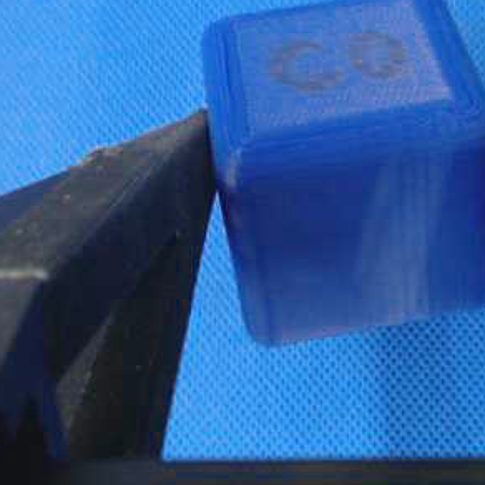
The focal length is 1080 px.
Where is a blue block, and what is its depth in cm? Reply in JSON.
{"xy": [356, 132], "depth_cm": 13.3}
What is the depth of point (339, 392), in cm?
20.1
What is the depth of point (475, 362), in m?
0.201
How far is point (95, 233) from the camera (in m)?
0.100
